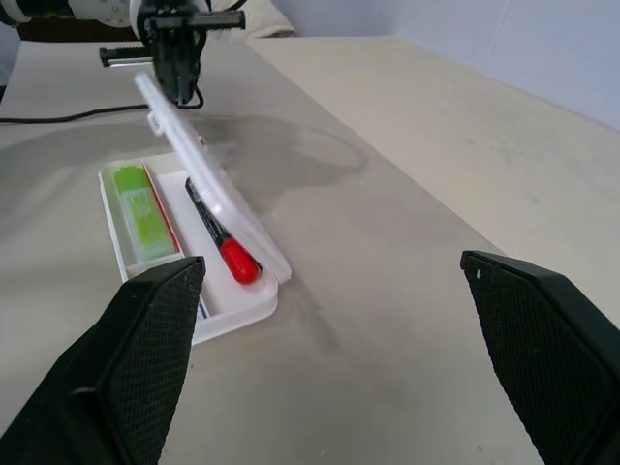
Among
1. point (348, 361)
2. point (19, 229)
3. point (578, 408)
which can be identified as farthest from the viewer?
point (19, 229)

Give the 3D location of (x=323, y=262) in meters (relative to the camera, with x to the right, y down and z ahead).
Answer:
(0.014, 0.023, 0.291)

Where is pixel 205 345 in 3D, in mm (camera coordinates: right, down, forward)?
(-59, 68, 229)

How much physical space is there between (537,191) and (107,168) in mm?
427

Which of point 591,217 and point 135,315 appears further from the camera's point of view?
point 591,217

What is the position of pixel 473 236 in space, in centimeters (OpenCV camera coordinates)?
(15.0, 0.4, 33.7)

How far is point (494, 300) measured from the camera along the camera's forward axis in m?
0.087

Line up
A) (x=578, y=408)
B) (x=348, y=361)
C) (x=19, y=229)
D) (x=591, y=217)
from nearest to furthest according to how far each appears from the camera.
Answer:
(x=578, y=408) < (x=348, y=361) < (x=19, y=229) < (x=591, y=217)

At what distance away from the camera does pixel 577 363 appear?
0.061 metres

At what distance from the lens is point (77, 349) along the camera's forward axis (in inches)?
2.39

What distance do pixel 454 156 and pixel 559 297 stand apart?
16.81 inches

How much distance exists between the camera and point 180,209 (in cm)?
31.2

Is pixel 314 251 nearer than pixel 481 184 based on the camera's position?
Yes

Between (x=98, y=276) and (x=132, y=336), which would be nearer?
(x=132, y=336)

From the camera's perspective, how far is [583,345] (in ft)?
0.198

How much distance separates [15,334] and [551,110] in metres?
0.746

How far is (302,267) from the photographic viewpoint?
284 millimetres

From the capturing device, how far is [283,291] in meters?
0.264

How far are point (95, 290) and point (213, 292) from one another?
87mm

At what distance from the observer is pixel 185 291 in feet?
0.291

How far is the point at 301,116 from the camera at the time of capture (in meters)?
0.508

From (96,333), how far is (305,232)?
259mm

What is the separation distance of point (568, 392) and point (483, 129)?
544mm
